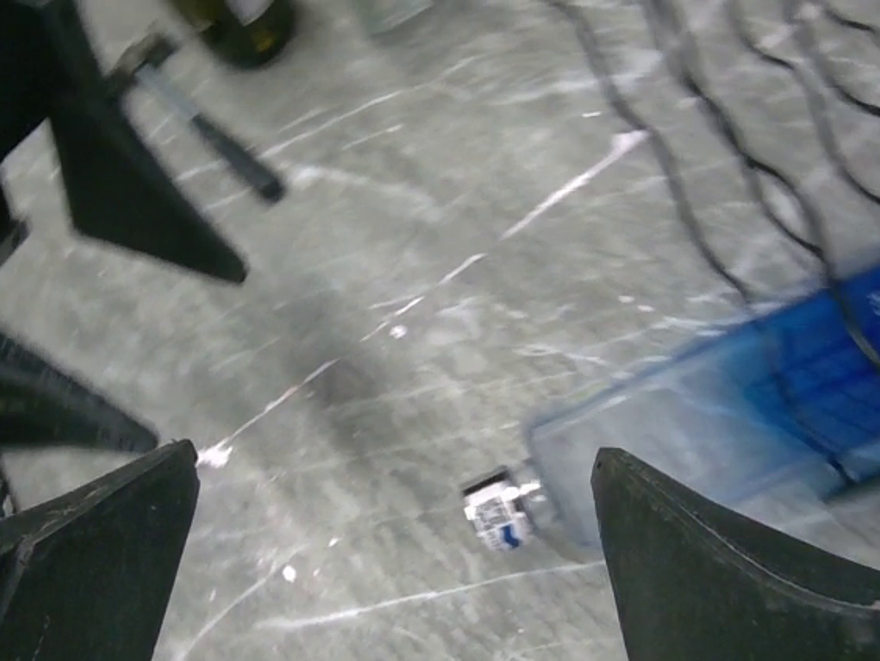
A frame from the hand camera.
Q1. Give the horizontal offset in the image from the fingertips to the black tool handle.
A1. left by 0.094 m

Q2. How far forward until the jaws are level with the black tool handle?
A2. 0.279 m

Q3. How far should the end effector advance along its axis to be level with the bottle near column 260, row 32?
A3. 0.354 m

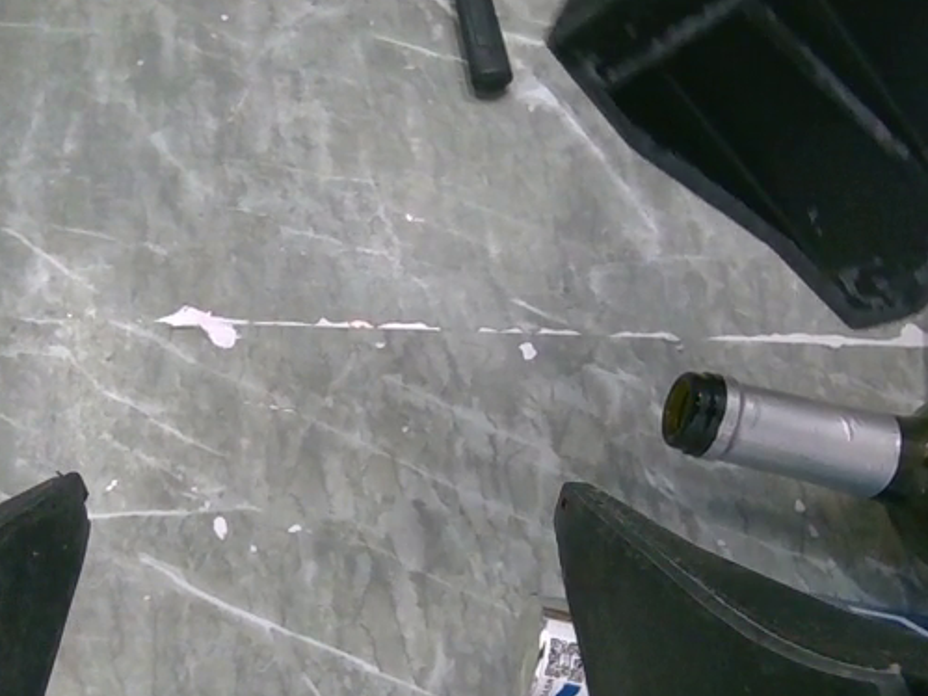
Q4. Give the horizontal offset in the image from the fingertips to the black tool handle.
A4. right by 0.066 m

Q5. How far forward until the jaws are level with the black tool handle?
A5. 0.257 m

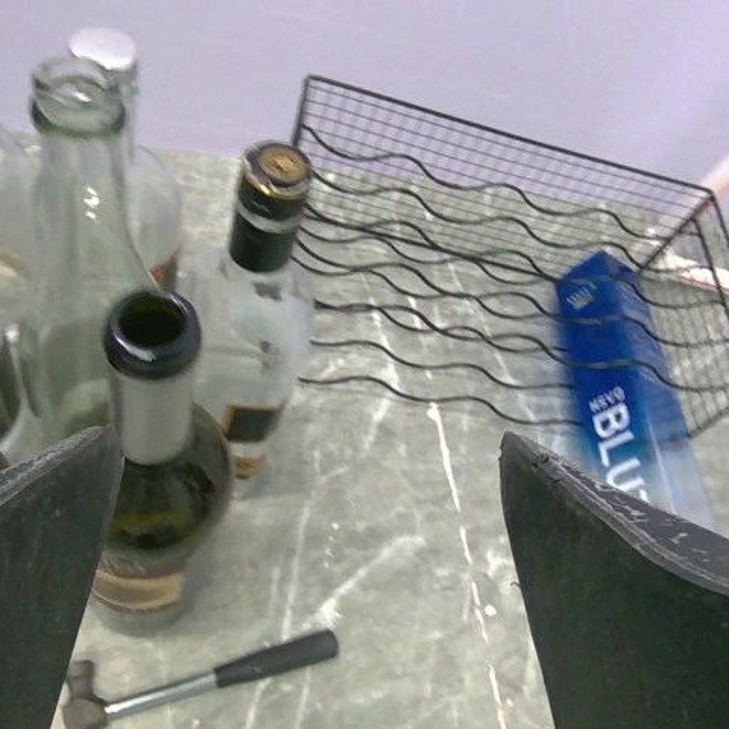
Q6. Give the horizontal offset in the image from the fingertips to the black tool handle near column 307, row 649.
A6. left by 0.012 m

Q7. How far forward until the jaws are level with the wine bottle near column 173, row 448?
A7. 0.044 m

